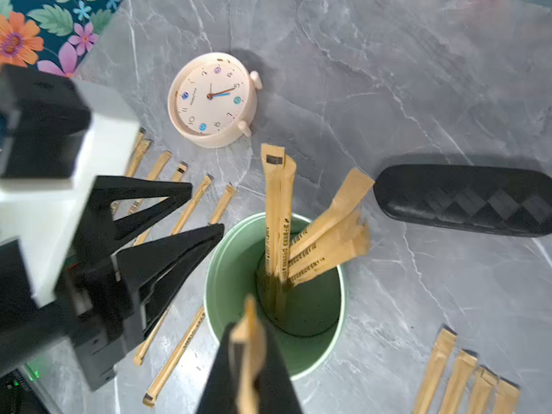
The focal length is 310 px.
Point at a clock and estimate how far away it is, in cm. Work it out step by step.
Location: (211, 103)
Endpoints: (202, 146), (224, 53)
Size in pixels = sqrt((224 - 202)^2 + (146 - 53)^2) = 96 px
Physical size: about 13.1 cm
Distance from the camera = focal length * physical size / size in pixels = 310 * 13.1 / 96 = 42.3 cm
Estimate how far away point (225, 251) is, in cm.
25.4
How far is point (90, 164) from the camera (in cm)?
12.2
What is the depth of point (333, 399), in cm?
32.2
